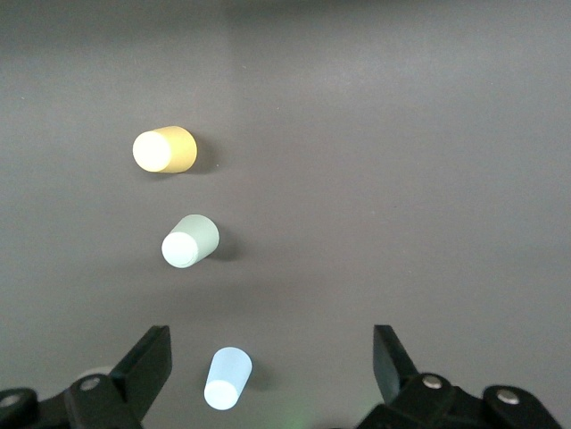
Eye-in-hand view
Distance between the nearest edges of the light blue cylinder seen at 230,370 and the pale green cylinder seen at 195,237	197 mm
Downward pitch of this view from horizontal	77°
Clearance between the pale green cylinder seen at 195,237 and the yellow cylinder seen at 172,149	75 mm
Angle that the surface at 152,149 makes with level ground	1°
